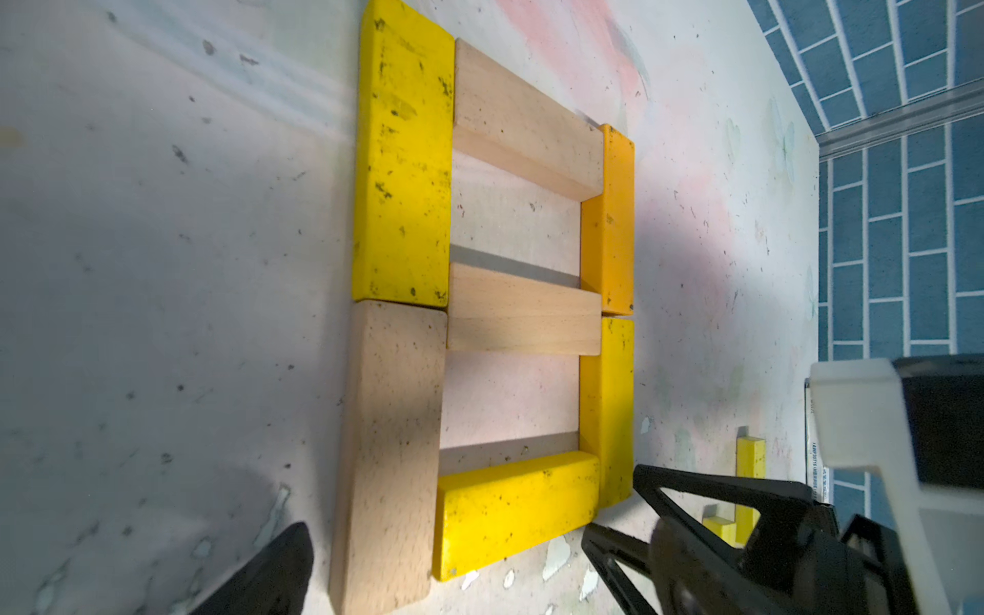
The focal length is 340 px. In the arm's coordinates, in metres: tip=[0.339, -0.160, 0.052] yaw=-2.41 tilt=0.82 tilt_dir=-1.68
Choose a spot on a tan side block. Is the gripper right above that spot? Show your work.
Tan side block: pixel (391, 424)
Spot straight below the gripper: (434, 494)
Gap right in the image ≈ -0.015 m
Gap up in the image ≈ 0.024 m
Image right, in the arm's axes = (cos(yaw), sin(yaw)) = (cos(-2.41), sin(-2.41)) = (-0.744, -0.668)
Image up, in the arm's axes = (-sin(yaw), cos(yaw)) = (0.668, -0.744)
Move = gap right × image right + gap up × image up = -0.015 × (-0.744, -0.668) + 0.024 × (0.668, -0.744) = (0.027, -0.008) m
Target = tip + move = (0.339, -0.160) + (0.027, -0.008) = (0.366, -0.168) m
Distance to move = √(0.027² + (-0.008)²) = 0.028 m
Lined up (within 0.02 m)? 0.028 ≥ 0.02, so no
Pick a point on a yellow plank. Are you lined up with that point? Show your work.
Yellow plank: pixel (606, 391)
Spot straight below the gripper: (434, 494)
Gap right in the image ≈ 0.099 m
Gap up in the image ≈ 0.023 m
Image right, in the arm's axes = (cos(yaw), sin(yaw)) = (cos(-2.41), sin(-2.41)) = (-0.744, -0.668)
Image up, in the arm's axes = (-sin(yaw), cos(yaw)) = (0.668, -0.744)
Move = gap right × image right + gap up × image up = 0.099 × (-0.744, -0.668) + 0.023 × (0.668, -0.744) = (-0.058, -0.083) m
Target = tip + move = (0.339, -0.160) + (-0.058, -0.083) = (0.281, -0.243) m
Distance to move = √((-0.058)² + (-0.083)²) = 0.101 m
Lined up (within 0.02 m)? 0.101 ≥ 0.02, so no
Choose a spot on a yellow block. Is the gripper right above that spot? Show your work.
Yellow block: pixel (401, 246)
Spot straight below the gripper: (434, 494)
Gap right in the image ≈ -0.013 m
Gap up in the image ≈ 0.076 m
Image right, in the arm's axes = (cos(yaw), sin(yaw)) = (cos(-2.41), sin(-2.41)) = (-0.744, -0.668)
Image up, in the arm's axes = (-sin(yaw), cos(yaw)) = (0.668, -0.744)
Move = gap right × image right + gap up × image up = -0.013 × (-0.744, -0.668) + 0.076 × (0.668, -0.744) = (0.060, -0.048) m
Target = tip + move = (0.339, -0.160) + (0.060, -0.048) = (0.399, -0.208) m
Distance to move = √(0.060² + (-0.048)²) = 0.077 m
Lined up (within 0.02 m)? 0.077 ≥ 0.02, so no
